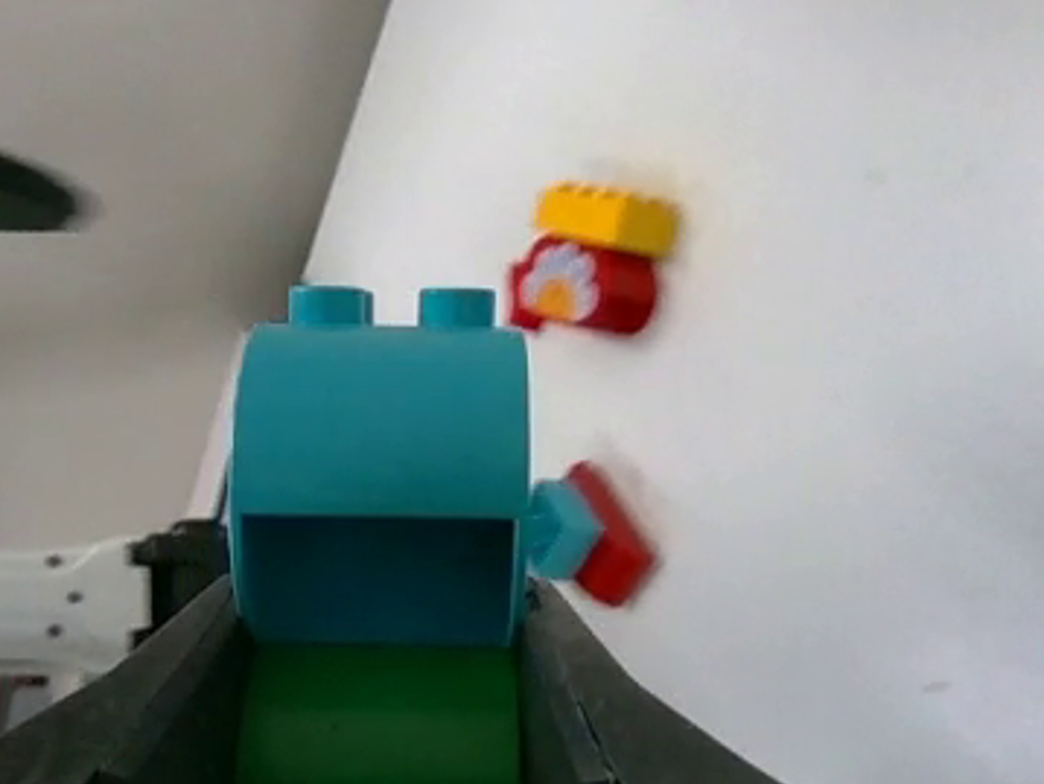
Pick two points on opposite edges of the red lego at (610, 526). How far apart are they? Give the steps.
True span ≈ 5.6 cm
Edges: (608, 480), (616, 605)
Span in pixels = sqrt((616 - 608)^2 + (605 - 480)^2) = 125 px
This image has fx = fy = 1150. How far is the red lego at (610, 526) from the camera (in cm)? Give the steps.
Distance = focal length * true span / span in pixels = 1150 * 5.6 / 125 = 51.5 cm
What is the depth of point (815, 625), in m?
0.41
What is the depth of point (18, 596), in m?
0.57
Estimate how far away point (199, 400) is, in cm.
92.3
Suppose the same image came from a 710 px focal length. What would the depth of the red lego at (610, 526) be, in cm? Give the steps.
Distance = focal length * true span / span in pixels = 710 * 5.6 / 125 = 31.8 cm
